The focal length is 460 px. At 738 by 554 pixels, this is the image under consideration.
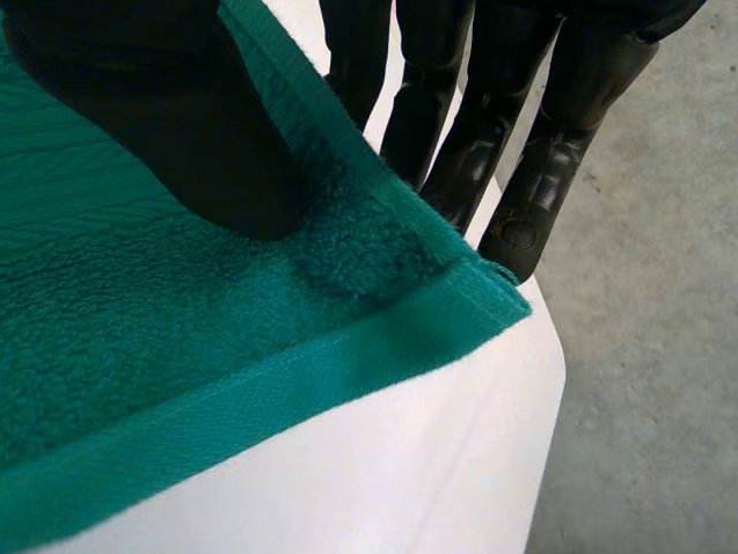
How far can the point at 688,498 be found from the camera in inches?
25.00

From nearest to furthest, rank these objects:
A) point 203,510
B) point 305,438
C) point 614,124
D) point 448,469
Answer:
1. point 203,510
2. point 305,438
3. point 448,469
4. point 614,124

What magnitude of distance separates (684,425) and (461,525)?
0.457 m

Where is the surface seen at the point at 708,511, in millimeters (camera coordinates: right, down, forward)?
(466, 322, 628)

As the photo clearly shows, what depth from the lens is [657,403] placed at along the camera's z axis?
61.1 centimetres

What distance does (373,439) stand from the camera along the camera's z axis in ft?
0.863

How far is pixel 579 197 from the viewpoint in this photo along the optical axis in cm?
56.8

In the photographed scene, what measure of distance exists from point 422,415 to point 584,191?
397 millimetres

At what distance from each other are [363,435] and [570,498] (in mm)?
632

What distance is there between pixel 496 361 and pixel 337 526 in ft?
0.842

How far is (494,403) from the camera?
40.8cm

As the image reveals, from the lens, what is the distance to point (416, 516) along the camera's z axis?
278 millimetres

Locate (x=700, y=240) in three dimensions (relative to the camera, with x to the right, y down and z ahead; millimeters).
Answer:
(381, -42, 523)

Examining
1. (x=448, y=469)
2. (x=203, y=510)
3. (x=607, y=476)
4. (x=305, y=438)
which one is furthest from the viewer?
(x=607, y=476)

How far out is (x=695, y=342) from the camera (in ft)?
1.844

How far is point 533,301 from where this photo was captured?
0.590 metres

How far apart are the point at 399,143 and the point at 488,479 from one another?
0.318 metres

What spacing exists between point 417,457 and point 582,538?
0.633 meters

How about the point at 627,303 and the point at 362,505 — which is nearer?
the point at 362,505

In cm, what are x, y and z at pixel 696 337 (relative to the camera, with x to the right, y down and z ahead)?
(40.4, 7.5, 56.1)

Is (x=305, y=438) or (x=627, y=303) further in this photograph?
(x=627, y=303)

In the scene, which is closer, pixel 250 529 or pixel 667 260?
pixel 250 529

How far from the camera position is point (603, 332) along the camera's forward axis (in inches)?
24.12
